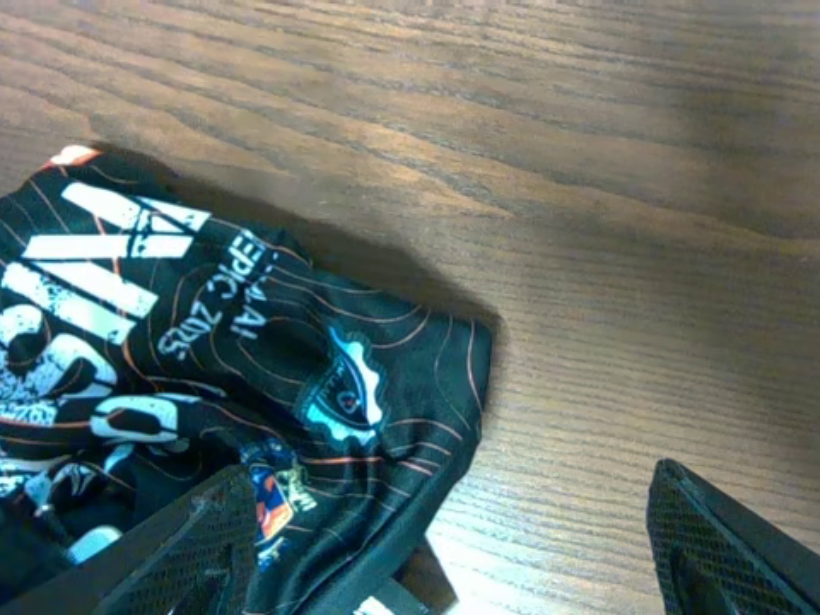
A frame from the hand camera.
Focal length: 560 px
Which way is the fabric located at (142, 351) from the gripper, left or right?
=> Left for the fabric.
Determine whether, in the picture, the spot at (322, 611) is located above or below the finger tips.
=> The spot at (322, 611) appears below the finger tips in the picture.
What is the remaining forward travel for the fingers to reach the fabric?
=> Still 11.6 centimetres.
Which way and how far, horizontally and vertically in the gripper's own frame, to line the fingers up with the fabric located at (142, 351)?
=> It's 12.0 centimetres left and 3.5 centimetres down.
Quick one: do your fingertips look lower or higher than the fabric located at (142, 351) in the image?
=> The fingertips are lower in the image.
